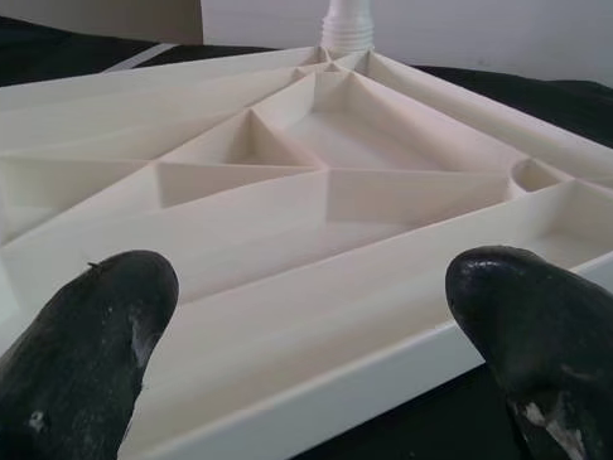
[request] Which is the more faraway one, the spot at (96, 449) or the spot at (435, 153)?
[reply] The spot at (435, 153).
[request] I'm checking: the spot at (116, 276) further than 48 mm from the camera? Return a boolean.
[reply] True
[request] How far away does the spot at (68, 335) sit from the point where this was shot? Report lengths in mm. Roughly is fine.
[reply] 67 mm.
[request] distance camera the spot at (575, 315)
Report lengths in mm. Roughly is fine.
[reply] 73 mm.
